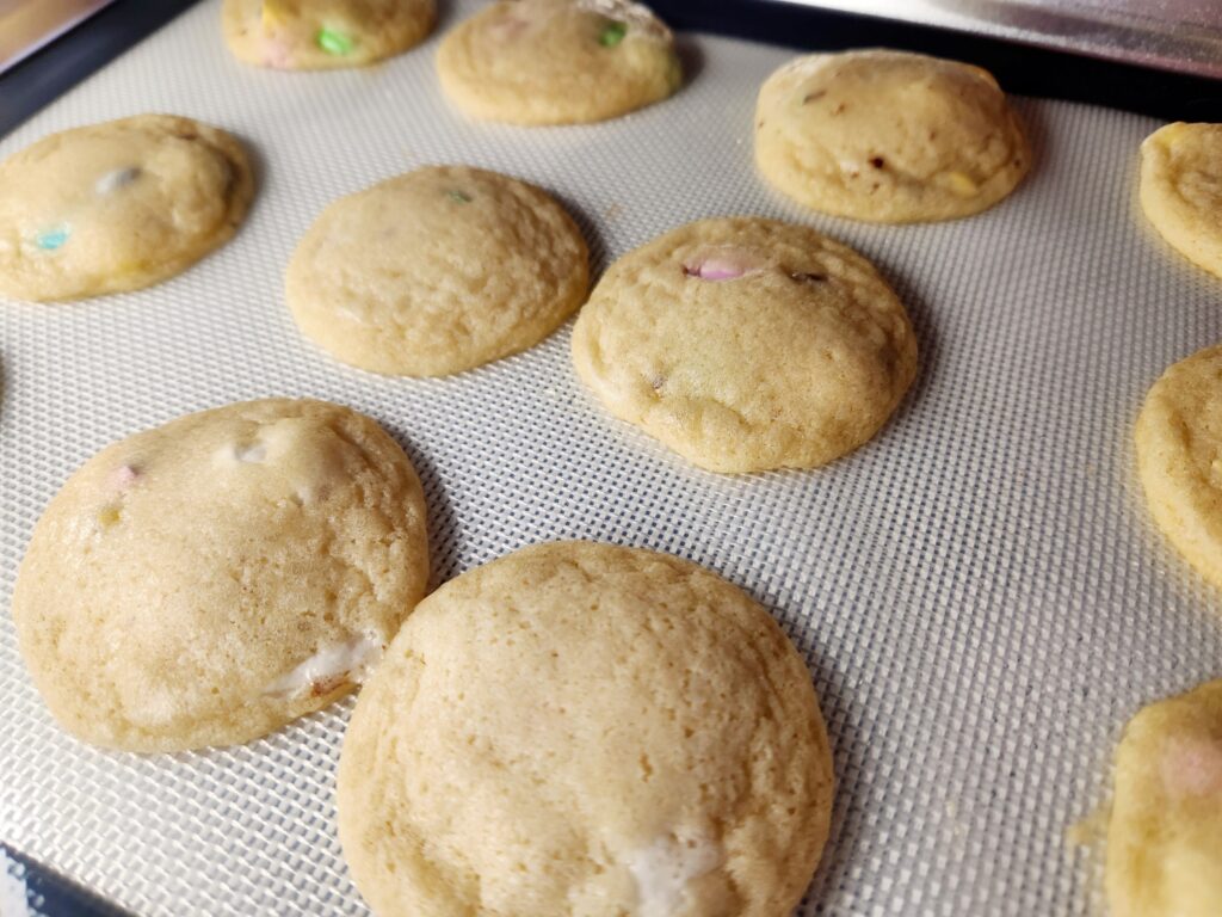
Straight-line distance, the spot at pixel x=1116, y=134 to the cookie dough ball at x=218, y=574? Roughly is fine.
approx 21 centimetres
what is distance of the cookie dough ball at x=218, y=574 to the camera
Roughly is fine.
The camera is 22 centimetres from the cookie dough ball at x=218, y=574.
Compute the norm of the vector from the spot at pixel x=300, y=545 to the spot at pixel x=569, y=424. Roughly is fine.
That's roughly 6 centimetres.
